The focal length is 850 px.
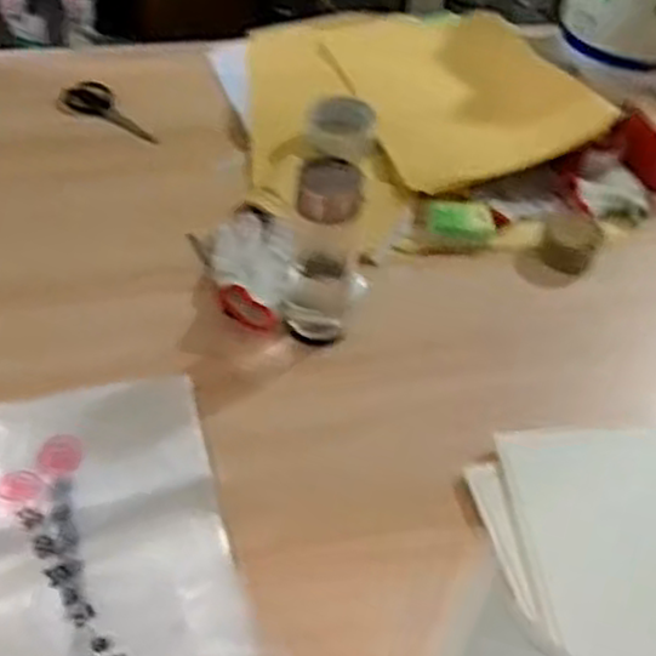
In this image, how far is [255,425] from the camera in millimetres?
812

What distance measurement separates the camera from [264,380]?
33.90 inches

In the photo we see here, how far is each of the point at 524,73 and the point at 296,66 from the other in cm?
31.6

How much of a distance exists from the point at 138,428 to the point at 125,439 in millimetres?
18

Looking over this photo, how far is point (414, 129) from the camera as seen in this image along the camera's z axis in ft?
3.84

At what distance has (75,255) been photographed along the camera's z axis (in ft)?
3.16

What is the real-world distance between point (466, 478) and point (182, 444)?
0.26 meters

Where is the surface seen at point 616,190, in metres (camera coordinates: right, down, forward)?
(0.353, -0.162, 1.089)

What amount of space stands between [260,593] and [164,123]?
70.4cm

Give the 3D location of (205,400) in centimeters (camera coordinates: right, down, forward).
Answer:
(-12.2, 7.4, 82.9)

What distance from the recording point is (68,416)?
0.80 m

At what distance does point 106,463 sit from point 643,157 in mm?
777

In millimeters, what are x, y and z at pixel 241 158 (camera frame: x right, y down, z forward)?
(-113, -211, 1121)

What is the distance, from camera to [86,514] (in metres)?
0.71

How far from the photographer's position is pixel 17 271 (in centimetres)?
93.7

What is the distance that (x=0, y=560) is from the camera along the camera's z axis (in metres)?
0.68

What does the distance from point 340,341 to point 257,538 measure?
27.6 cm

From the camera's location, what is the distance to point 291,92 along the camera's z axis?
1.22 m
